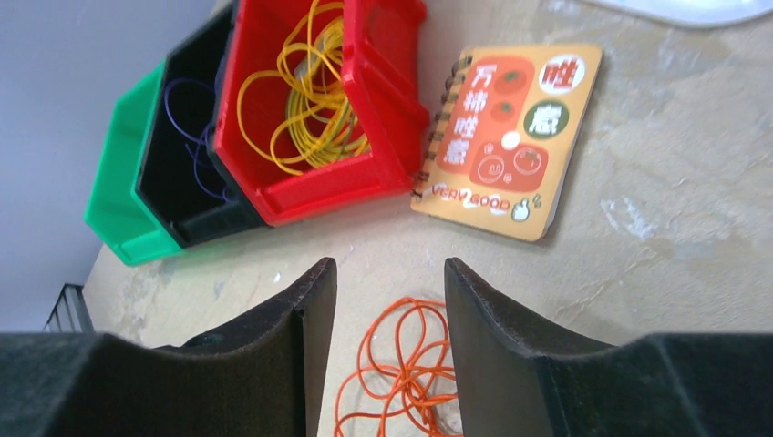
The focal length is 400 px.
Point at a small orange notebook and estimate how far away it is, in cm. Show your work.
Position in the image: (516, 96)
Opposite edges: (476, 227), (531, 45)
Apparent size = √((531 - 476)² + (227 - 45)²) = 190 px
True size ≈ 10.4 cm
Distance = focal length · true size / apparent size = 400 · 10.4 / 190 = 21.9 cm
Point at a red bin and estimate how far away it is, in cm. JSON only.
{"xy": [288, 198], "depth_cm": 26.1}
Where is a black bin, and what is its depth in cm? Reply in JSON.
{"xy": [175, 200], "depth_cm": 34.3}
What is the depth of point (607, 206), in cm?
18.0
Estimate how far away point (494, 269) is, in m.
0.205
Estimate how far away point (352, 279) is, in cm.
26.3
